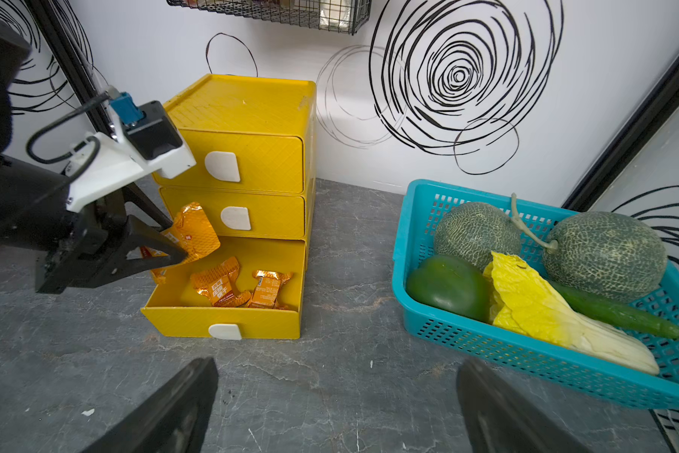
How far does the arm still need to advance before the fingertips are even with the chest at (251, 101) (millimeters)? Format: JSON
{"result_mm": 321}
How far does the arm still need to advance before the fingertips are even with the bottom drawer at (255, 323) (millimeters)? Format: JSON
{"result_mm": 169}
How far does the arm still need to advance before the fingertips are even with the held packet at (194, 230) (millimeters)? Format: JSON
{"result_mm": 192}
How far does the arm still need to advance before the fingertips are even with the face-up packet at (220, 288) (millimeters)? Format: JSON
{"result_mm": 227}
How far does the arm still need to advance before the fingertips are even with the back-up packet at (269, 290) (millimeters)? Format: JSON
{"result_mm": 230}
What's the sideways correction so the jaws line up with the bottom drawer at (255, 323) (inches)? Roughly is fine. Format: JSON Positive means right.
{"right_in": -4}
